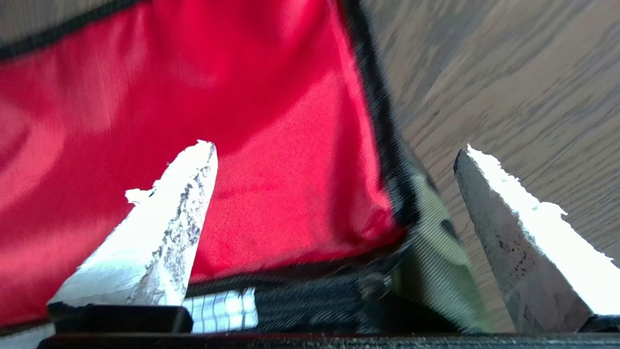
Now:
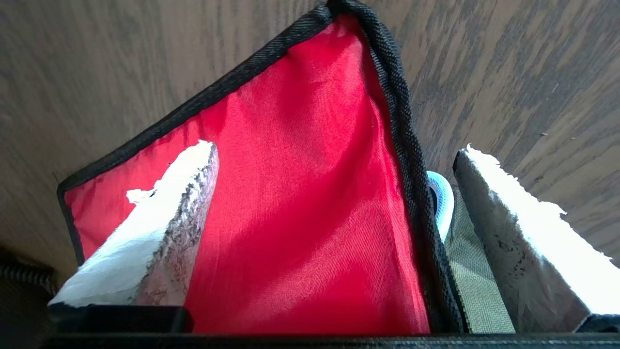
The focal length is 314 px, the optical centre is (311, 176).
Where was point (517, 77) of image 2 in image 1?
[428, 17]
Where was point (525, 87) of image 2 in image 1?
[433, 27]
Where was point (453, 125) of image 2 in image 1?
[379, 54]
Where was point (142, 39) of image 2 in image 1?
out of view
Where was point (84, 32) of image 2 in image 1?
out of view
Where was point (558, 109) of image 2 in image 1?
[452, 51]
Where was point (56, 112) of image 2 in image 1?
out of view
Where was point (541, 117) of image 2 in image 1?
[441, 56]
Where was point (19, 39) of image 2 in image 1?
out of view
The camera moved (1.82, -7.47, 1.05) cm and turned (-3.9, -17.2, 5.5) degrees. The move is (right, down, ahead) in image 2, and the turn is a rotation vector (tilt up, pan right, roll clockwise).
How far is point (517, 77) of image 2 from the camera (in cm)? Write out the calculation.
Same point in image 1: (428, 17)
Lens distortion: small
Without the rotation = (428, 17) rotated by (3.9, 17.2, -5.5) degrees = (539, -61)
Parallax in y = -61 − 77 = -138 px
Pixels from centre = -61 − 176 = -237 px
Depth = (focal length × move down − pixels from centre × move ahead) ÷ parallax = (314 × (-7.47) − (-237) × 1.05) ÷ (-138) = (-2345.58 − (-248.85)) ÷ (-138) = -2096.73 ÷ (-138) = 15.2 cm
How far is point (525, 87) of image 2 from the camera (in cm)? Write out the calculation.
Same point in image 1: (433, 27)
Lens distortion: small
Without the rotation = (433, 27) rotated by (3.9, 17.2, -5.5) degrees = (547, -50)
Parallax in y = -50 − 87 = -137 px
Pixels from centre = -50 − 176 = -226 px
Depth = (focal length × move down − pixels from centre × move ahead) ÷ parallax = (314 × (-7.47) − (-226) × 1.05) ÷ (-137) = (-2345.58 − (-237.3)) ÷ (-137) = -2108.28 ÷ (-137) = 15.4 cm
